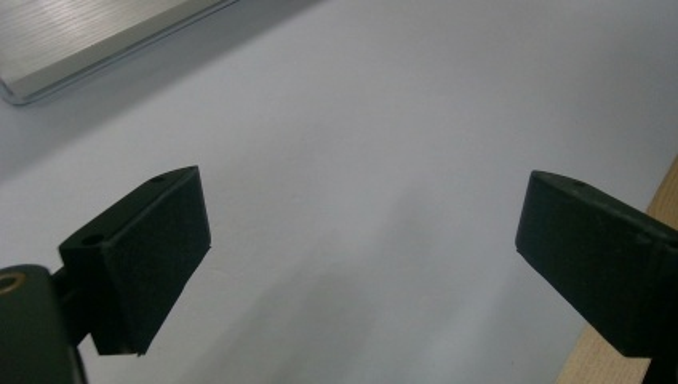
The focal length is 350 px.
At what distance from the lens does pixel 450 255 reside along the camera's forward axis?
14.9 centimetres

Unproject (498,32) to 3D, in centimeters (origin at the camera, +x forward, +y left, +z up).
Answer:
(23.6, -10.9, 10.9)

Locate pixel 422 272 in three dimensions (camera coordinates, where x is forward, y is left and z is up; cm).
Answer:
(14.4, -3.5, -3.3)

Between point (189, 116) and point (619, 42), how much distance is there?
11.19 inches

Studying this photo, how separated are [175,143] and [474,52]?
0.619 feet

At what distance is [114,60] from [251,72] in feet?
0.263

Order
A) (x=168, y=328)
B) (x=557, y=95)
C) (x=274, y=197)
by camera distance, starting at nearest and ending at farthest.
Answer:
(x=168, y=328) < (x=274, y=197) < (x=557, y=95)

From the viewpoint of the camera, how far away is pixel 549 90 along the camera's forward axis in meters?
0.208

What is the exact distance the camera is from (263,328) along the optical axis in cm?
13.0

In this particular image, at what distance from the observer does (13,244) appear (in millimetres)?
143

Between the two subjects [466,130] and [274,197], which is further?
[466,130]

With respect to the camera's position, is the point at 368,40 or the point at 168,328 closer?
the point at 168,328

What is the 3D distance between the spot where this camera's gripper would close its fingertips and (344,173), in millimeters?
59

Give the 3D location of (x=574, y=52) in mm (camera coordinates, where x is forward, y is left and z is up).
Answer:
(229, -157, 93)

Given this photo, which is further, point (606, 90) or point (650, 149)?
point (606, 90)

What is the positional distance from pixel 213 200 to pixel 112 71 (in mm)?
113

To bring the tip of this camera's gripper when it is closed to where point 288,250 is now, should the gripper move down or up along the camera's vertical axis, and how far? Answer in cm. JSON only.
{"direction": "down", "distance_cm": 2.3}

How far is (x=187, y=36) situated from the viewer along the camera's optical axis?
22.1cm

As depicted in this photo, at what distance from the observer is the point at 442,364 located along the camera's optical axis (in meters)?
0.126

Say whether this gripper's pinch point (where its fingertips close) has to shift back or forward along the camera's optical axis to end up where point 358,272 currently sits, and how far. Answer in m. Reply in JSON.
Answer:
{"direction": "forward", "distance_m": 0.031}

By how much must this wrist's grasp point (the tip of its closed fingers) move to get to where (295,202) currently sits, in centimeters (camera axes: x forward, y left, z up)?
(4.8, 3.0, -0.3)

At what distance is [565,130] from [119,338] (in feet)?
0.717

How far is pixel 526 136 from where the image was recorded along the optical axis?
187mm

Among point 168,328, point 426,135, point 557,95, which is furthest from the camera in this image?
point 557,95

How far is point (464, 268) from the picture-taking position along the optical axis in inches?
5.75

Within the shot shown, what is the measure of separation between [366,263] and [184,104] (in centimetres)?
13.1

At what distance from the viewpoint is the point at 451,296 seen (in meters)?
0.139
